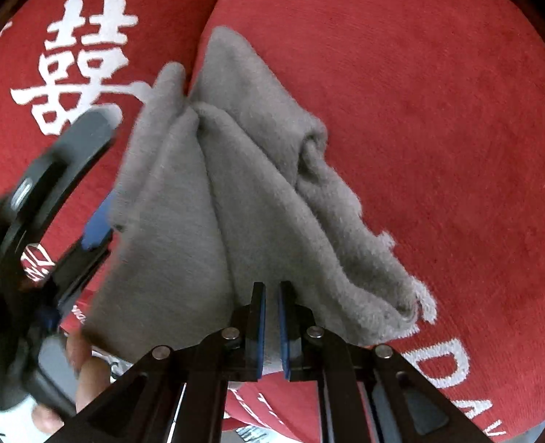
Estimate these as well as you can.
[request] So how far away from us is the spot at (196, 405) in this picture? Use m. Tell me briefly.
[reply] Maybe 0.043 m.
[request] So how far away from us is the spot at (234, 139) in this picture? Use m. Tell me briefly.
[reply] Maybe 0.120 m.
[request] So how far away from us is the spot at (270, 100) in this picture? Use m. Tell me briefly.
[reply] Maybe 0.110 m.
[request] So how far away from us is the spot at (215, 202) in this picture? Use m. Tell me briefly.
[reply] Maybe 0.134 m.
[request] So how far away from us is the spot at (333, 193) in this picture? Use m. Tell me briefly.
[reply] Maybe 0.106 m.
